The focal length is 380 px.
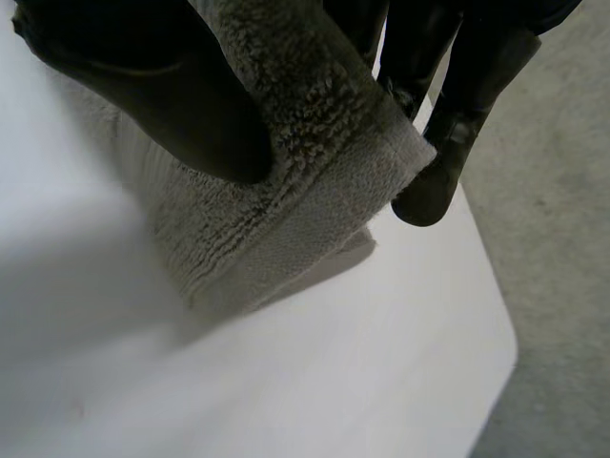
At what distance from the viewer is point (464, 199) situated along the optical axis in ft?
2.200

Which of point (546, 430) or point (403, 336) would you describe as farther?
point (546, 430)

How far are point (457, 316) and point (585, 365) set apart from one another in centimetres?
26.0

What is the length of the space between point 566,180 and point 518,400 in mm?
403

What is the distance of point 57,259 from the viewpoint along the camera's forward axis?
23.5cm

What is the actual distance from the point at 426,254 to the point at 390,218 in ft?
0.289

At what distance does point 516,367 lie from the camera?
674 mm

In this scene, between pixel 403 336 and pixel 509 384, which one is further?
pixel 509 384

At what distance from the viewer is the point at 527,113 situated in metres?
0.594

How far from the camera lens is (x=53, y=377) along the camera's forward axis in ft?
0.731

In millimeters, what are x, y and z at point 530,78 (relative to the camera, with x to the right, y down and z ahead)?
(359, -231, 584)

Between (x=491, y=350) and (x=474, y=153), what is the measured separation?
33.2cm

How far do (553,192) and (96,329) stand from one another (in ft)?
2.124

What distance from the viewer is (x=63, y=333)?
23.0 cm

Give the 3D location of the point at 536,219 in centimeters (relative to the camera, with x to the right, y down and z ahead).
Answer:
(38.6, -1.0, 61.3)

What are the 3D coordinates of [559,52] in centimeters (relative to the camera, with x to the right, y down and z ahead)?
(38.5, -25.8, 55.5)

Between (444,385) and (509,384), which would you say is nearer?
(444,385)

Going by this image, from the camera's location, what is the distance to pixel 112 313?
248mm

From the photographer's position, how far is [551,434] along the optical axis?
2.142 ft

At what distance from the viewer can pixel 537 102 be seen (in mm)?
584

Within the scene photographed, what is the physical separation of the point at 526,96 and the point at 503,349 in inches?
16.15
